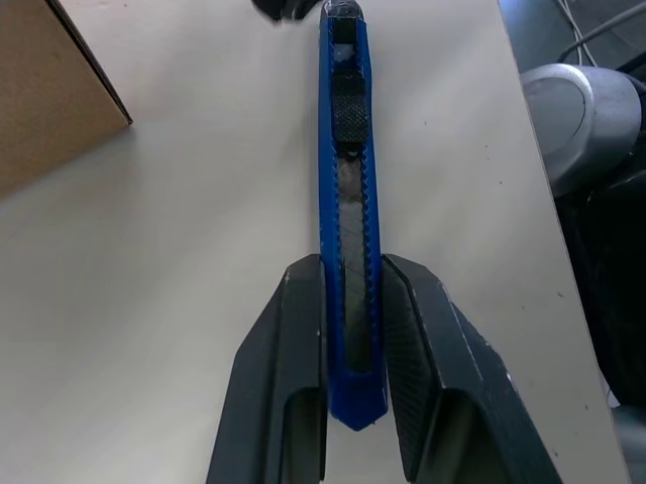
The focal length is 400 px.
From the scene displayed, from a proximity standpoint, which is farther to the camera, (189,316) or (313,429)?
(189,316)

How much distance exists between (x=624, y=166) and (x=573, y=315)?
212 mm

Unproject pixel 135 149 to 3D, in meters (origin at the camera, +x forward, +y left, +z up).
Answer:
(0.125, 0.059, 0.030)

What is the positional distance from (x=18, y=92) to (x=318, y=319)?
0.273 feet

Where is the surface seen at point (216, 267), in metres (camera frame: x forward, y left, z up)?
(0.115, 0.031, -0.007)

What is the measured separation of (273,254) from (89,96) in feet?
0.207

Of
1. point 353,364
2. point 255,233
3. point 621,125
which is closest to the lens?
point 353,364

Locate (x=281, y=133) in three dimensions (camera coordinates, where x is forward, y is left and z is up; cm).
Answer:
(12.9, 1.3, 3.6)

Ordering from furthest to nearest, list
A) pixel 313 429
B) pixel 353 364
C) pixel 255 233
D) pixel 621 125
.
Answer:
1. pixel 621 125
2. pixel 255 233
3. pixel 353 364
4. pixel 313 429

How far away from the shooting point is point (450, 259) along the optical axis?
0.118 m

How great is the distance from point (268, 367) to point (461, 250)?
0.077 meters

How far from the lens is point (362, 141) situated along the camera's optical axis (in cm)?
10.5

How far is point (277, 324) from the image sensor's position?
70 mm

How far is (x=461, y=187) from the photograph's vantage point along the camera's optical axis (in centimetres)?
12.6

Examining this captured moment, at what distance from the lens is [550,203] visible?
0.125 m

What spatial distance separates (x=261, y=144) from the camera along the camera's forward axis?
0.128 meters

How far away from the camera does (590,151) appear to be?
10.47 inches

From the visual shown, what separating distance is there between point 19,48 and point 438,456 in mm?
109

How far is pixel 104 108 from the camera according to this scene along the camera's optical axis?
10.7 centimetres

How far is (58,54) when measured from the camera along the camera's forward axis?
84mm

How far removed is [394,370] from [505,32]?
0.142 m

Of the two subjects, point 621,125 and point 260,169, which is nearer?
point 260,169

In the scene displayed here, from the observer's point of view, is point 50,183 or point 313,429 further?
point 50,183
